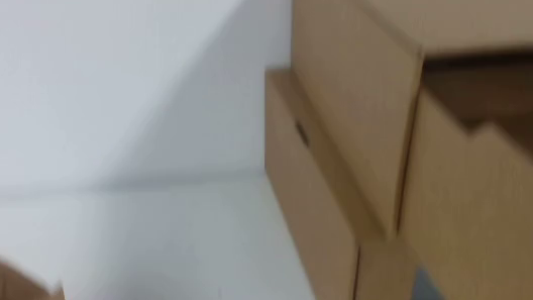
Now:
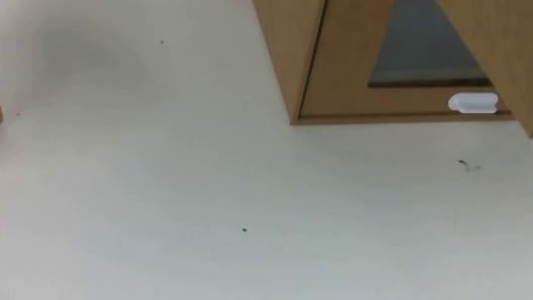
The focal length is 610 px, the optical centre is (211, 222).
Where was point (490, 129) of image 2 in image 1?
out of view
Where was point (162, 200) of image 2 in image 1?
out of view
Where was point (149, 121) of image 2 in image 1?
out of view
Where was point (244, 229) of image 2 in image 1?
out of view
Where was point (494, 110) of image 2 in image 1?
out of view
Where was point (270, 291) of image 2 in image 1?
out of view
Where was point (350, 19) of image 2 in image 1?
[379, 282]
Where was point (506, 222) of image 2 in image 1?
out of view
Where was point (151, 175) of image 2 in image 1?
out of view
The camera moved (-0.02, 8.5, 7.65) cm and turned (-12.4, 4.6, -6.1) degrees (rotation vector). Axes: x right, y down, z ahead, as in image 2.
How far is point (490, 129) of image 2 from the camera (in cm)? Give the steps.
Match in image 1: out of view, so can't triangulate
Depth by eye ≈ 45.2 cm
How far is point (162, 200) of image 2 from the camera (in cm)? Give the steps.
Match in image 1: out of view, so can't triangulate
Depth by eye ≈ 40.0 cm
